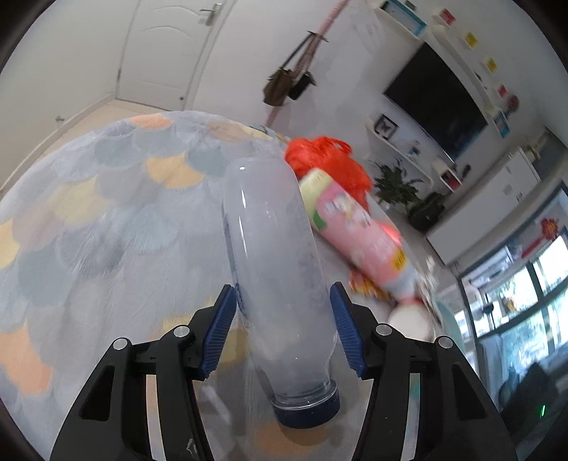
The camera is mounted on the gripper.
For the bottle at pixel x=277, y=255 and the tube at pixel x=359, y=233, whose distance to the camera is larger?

the tube

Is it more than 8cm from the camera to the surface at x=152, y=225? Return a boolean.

true

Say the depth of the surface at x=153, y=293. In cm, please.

12.5cm

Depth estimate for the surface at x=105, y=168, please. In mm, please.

146mm

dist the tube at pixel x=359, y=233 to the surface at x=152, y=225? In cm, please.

18.1cm

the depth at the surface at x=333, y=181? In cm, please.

20.8cm

